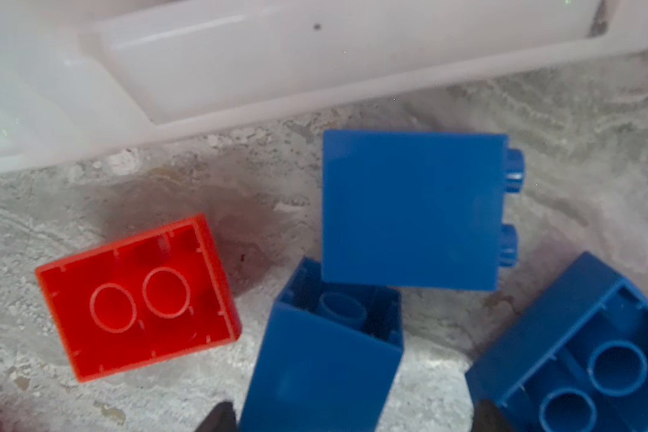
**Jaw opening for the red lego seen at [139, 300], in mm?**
31 mm

